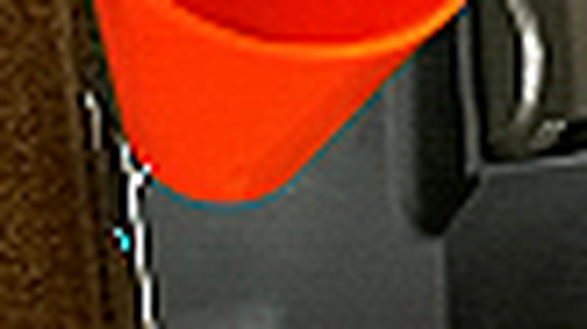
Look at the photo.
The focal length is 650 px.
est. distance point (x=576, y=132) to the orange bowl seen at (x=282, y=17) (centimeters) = 28.7
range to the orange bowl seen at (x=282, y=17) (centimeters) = 17.7
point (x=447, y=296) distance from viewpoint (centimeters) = 49.6
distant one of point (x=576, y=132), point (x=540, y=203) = point (x=540, y=203)
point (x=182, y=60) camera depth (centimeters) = 13.0
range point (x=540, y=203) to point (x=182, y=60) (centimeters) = 48.2
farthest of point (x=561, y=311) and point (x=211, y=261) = point (x=561, y=311)
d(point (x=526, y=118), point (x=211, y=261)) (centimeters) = 21.5
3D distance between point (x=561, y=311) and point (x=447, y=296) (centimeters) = 15.6
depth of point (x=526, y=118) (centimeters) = 41.2
